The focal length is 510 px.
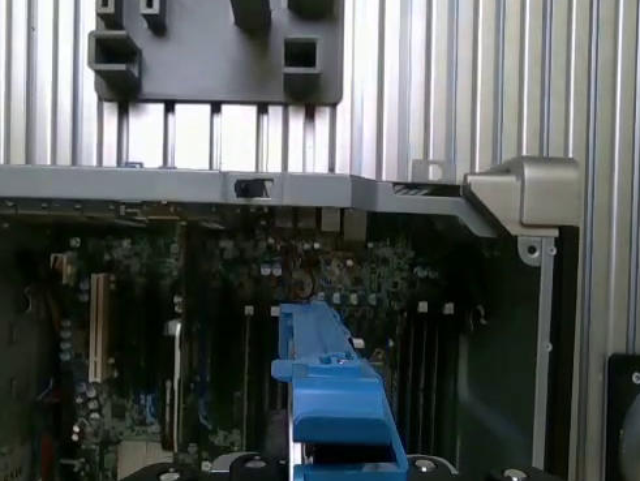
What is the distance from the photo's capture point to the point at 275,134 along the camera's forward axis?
43.6 cm

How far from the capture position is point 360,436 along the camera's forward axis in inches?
3.77

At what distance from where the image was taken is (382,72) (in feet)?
1.457

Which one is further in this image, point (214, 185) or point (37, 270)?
point (37, 270)

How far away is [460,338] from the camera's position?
0.414m

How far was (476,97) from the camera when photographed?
44.9 cm

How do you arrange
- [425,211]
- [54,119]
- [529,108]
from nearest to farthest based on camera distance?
[425,211] < [54,119] < [529,108]

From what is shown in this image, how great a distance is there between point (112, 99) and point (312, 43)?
17.3 cm

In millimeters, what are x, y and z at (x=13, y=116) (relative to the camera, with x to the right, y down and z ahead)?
(-260, -106, 420)

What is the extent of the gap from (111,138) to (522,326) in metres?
0.346

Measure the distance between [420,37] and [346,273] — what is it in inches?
8.31

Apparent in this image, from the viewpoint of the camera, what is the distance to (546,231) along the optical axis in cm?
27.3

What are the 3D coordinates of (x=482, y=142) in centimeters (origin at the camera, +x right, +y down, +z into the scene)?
(13.7, -8.2, 44.7)

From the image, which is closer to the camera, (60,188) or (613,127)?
(60,188)

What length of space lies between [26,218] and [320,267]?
215 mm

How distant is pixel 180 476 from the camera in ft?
0.306

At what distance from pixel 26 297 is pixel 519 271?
0.334 m

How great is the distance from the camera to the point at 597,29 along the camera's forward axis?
1.505ft

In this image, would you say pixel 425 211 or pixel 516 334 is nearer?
pixel 425 211

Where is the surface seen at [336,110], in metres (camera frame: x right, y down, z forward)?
(0.014, -0.110, 0.440)

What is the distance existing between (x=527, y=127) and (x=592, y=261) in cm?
12.8

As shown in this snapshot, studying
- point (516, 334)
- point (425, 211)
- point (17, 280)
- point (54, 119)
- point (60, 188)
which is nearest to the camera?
point (60, 188)

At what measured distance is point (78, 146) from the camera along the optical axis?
42.3 centimetres
